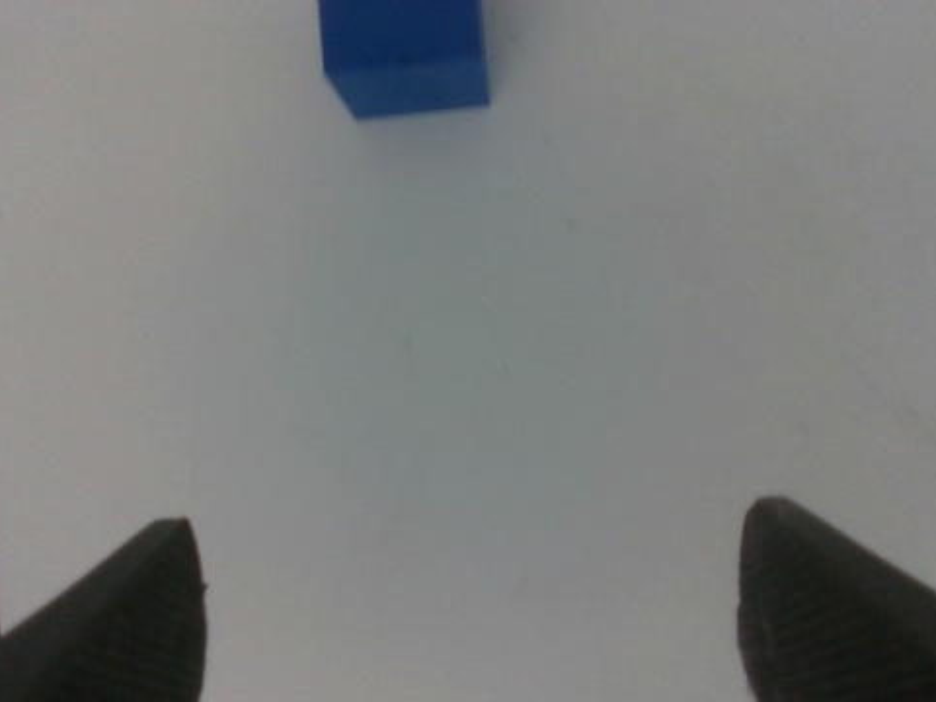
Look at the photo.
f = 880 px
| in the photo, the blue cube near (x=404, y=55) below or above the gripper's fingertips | above |
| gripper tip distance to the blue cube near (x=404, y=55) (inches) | 7.9 |
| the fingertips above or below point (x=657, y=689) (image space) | above |
